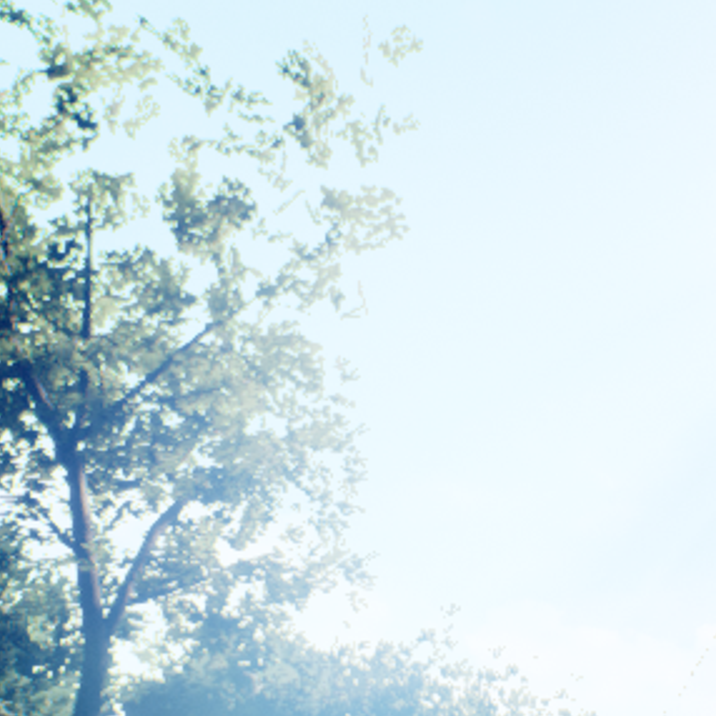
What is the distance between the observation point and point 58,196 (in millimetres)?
18555

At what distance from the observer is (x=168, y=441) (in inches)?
966

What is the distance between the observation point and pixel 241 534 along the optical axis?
2478cm

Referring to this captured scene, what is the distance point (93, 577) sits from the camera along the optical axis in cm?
2015

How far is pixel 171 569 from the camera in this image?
20397 millimetres

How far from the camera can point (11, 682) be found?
2603 inches

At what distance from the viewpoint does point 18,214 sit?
21.1m

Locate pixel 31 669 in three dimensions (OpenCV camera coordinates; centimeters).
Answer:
(-2660, 2661, 6932)

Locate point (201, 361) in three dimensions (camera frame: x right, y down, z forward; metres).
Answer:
(-3.07, 0.31, 18.04)

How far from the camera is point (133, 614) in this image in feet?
248

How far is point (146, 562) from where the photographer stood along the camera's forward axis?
21823mm
